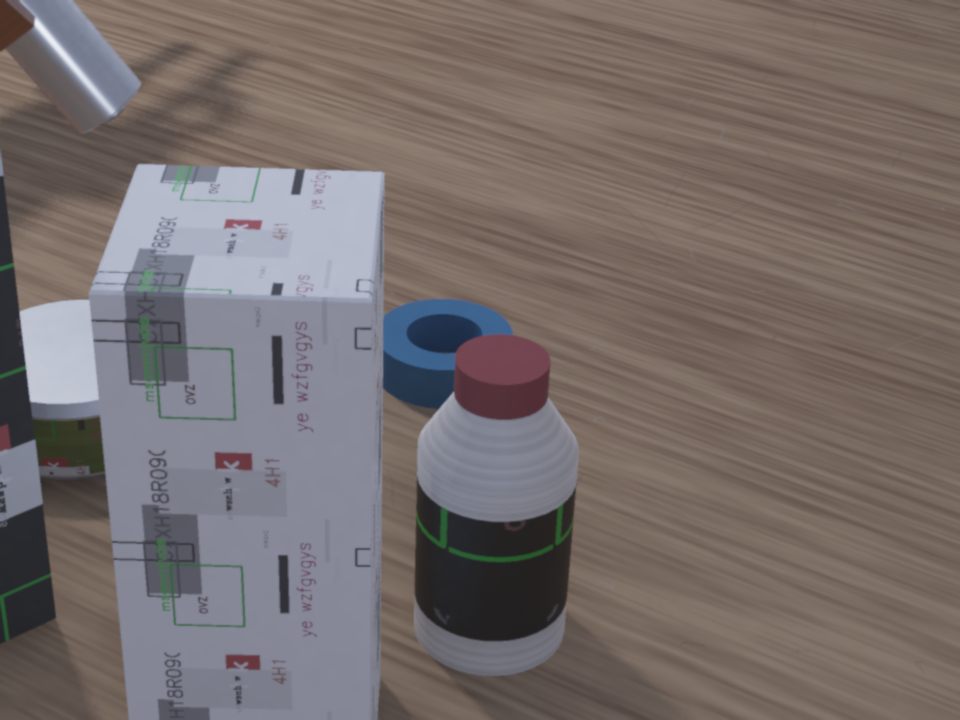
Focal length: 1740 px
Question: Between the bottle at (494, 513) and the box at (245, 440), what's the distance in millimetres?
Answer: 125 mm

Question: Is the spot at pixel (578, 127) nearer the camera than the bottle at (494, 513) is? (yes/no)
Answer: No

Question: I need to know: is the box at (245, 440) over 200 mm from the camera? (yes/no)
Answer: Yes

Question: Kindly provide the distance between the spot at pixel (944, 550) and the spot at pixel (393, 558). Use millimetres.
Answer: 205 mm

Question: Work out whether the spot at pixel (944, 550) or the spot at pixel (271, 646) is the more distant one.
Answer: The spot at pixel (944, 550)

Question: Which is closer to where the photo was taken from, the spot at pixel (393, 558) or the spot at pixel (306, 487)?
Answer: The spot at pixel (306, 487)

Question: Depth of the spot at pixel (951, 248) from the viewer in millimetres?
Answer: 853 mm

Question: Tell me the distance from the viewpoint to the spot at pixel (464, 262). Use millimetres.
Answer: 823 mm

